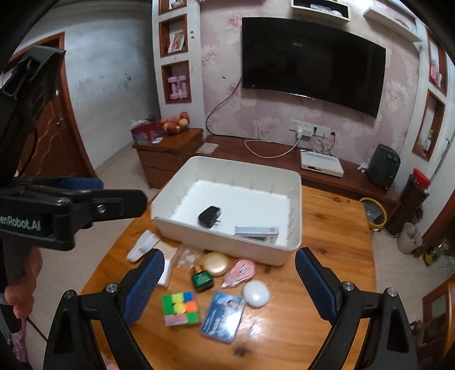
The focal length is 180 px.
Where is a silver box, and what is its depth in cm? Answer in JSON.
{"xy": [256, 232], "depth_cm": 33.6}
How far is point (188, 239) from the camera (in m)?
0.354
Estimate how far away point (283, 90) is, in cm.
102.6
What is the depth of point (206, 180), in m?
0.533
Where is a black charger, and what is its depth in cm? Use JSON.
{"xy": [210, 217], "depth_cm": 40.6}
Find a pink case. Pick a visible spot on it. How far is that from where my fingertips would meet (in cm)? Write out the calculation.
Where the fingertips would meet: pixel (231, 249), depth ≈ 12.9 cm
Pink case: pixel (240, 270), depth ≈ 31.8 cm
Forward = object depth − fingertip depth = 31.8 − 12.9 = 18.9 cm
Right of the fingertips ≈ 1.9 cm
Down from the fingertips ≈ 9.6 cm
Straight-line distance = √(forward² + right² + down²) = √(18.9² + 1.9² + 9.6²) = 21.3 cm
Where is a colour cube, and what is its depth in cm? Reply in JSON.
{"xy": [179, 309], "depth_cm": 23.1}
